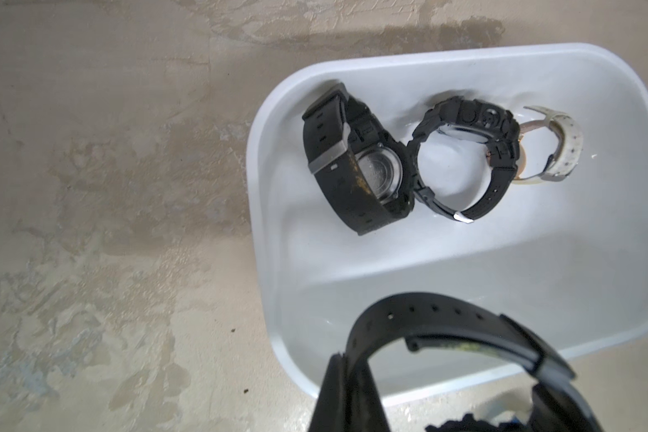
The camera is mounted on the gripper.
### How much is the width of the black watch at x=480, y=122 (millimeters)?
About 77 mm across.

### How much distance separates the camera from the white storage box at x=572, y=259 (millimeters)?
220 mm, roughly.

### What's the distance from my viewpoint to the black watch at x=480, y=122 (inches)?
The camera is 6.7 in from the black watch at x=480, y=122.

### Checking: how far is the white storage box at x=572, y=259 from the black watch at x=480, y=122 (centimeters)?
That's roughly 13.9 cm.

